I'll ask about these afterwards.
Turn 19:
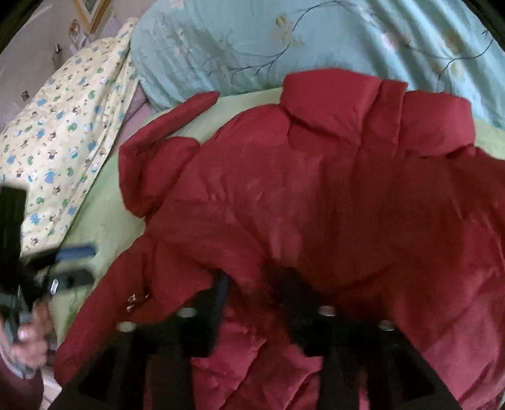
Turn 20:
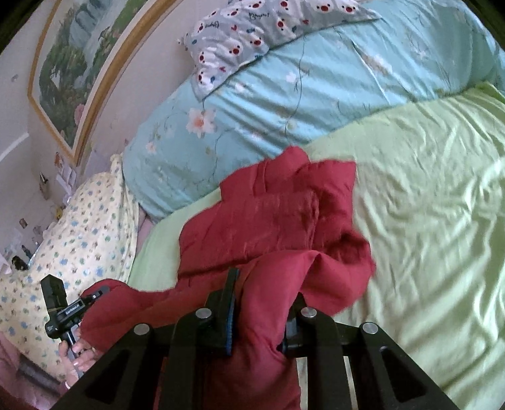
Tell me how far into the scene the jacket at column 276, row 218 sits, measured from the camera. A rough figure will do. 37 cm
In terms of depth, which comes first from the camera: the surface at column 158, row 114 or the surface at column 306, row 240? the surface at column 306, row 240
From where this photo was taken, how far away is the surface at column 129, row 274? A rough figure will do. 72 cm
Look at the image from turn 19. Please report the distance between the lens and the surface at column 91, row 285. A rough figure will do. 26 cm
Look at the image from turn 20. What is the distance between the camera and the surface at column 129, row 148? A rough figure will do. 78 cm
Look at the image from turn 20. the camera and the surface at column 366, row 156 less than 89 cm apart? yes
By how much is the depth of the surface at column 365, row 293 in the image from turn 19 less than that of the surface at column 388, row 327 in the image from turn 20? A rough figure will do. 5 cm
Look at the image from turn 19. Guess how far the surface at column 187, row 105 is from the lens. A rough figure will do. 37 cm
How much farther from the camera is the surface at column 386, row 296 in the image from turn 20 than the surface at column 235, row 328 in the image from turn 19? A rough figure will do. 6 cm
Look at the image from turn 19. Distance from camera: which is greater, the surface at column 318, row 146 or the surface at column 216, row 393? the surface at column 318, row 146
